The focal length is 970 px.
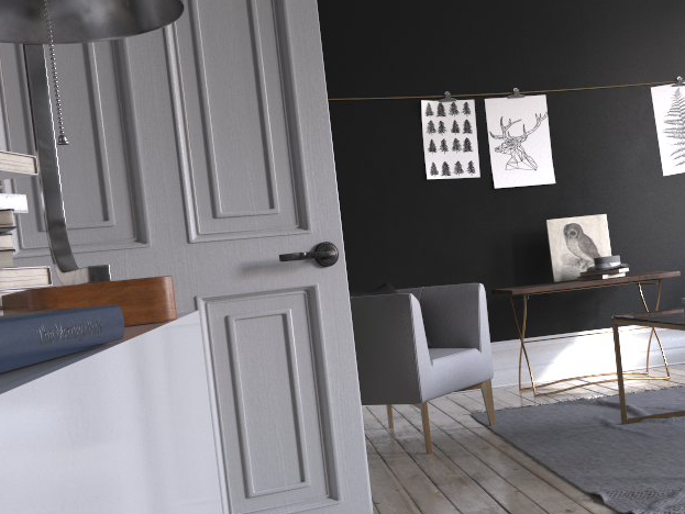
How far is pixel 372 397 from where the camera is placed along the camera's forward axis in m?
4.89

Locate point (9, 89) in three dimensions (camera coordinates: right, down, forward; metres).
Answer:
(-0.92, -0.46, 2.81)

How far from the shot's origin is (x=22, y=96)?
9.26ft

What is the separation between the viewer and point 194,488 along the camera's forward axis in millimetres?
1193

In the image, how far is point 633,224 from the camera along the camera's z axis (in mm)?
7064

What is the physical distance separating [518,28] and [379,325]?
3163 millimetres

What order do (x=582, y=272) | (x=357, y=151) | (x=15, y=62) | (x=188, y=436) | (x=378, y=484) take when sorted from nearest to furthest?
(x=188, y=436) → (x=15, y=62) → (x=378, y=484) → (x=582, y=272) → (x=357, y=151)

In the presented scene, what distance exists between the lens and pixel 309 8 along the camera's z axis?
3105 millimetres

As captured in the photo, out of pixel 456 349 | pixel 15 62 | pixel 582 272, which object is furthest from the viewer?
pixel 582 272

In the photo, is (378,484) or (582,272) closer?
(378,484)

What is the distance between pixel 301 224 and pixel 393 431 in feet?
9.00

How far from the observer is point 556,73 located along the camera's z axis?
7.04 m

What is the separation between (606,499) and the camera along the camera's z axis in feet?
11.2

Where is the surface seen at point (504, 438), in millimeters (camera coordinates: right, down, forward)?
(821, 926, 4876)

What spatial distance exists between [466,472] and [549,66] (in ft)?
12.4

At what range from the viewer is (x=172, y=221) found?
115 inches

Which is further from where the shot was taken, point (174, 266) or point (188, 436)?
point (174, 266)

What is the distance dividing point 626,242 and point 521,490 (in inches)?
146

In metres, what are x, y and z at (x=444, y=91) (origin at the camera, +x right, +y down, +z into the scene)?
(0.73, -1.17, 6.97)

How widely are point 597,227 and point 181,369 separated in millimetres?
5867

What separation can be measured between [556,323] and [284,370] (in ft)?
14.2

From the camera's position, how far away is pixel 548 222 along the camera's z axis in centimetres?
671

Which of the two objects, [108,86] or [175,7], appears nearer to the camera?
[175,7]
